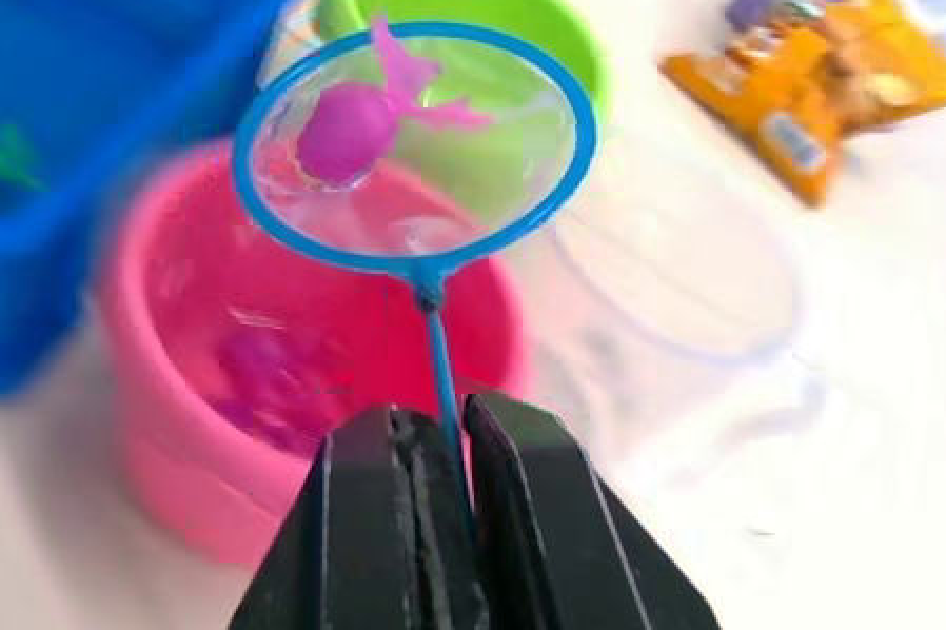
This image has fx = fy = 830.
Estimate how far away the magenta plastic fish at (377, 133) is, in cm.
19.4
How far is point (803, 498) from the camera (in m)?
0.380
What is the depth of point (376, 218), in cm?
18.2
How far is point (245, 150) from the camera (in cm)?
18.6
